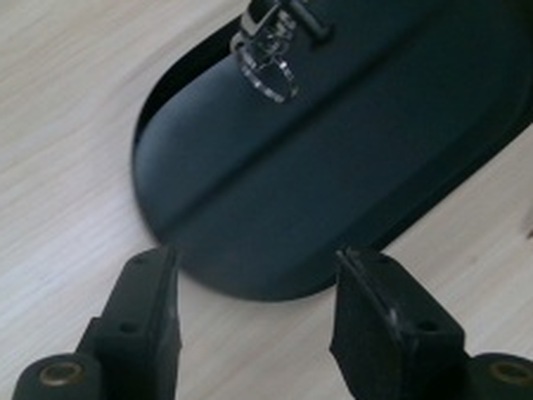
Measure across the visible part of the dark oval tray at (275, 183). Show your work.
Physical size ~ 13.6 cm
Edges: (300, 37), (423, 213)
Apparent size = sqrt((423 - 300)**2 + (213 - 37)**2) = 215 px
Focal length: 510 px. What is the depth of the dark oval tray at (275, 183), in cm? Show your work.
Distance from the camera = focal length * physical size / apparent size = 510 * 13.6 / 215 = 32.3 cm
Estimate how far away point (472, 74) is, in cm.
33.7
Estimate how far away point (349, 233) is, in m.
0.315
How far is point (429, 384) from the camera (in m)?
0.075
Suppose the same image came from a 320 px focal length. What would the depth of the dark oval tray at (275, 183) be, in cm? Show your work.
Distance from the camera = focal length * physical size / apparent size = 320 * 13.6 / 215 = 20.2 cm
